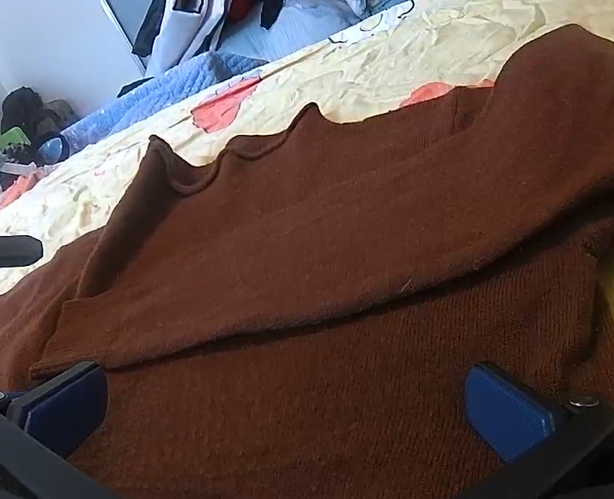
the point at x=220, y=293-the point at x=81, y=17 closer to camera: the point at x=220, y=293
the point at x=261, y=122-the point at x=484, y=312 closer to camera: the point at x=484, y=312
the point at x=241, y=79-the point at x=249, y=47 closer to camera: the point at x=241, y=79
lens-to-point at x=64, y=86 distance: 106.7 in
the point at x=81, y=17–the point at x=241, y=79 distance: 91.4 in
